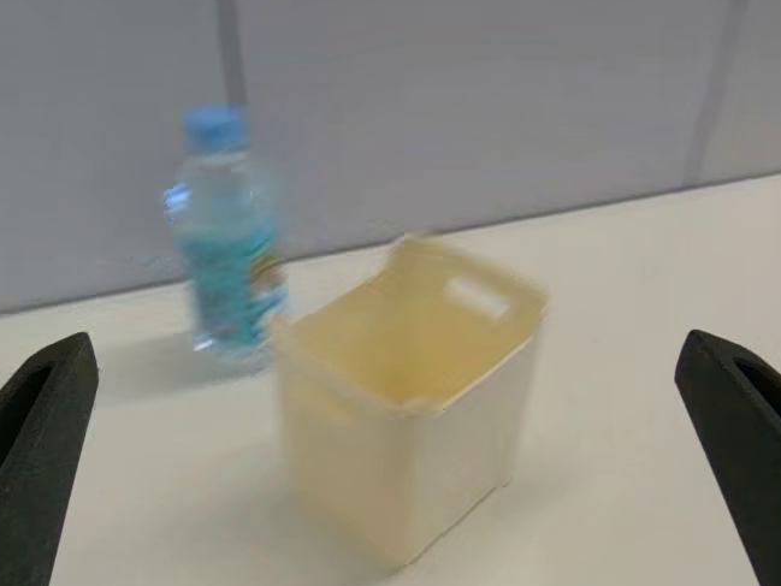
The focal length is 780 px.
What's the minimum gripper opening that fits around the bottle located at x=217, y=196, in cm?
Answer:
~6.2 cm.
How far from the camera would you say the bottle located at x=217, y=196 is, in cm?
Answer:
~46.4 cm.
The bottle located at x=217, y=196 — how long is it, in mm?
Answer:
~172 mm.
